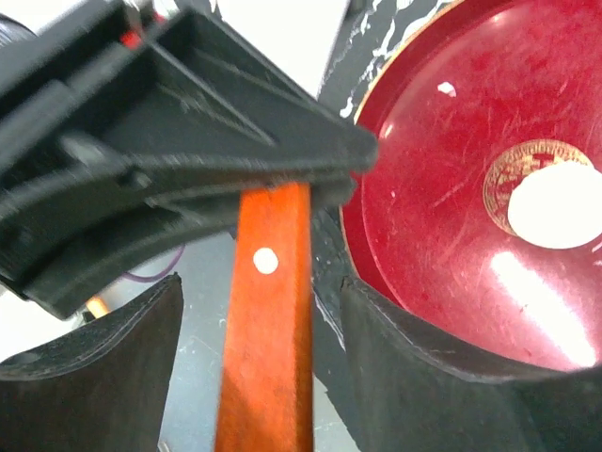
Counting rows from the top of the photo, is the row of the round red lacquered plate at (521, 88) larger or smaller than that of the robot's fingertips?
The row number is smaller for the round red lacquered plate at (521, 88).

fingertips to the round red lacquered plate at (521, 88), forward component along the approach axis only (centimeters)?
18.5 cm.

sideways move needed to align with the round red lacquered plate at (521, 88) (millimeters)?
Around 198 mm to the right.

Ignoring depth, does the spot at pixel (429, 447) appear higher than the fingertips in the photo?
No.

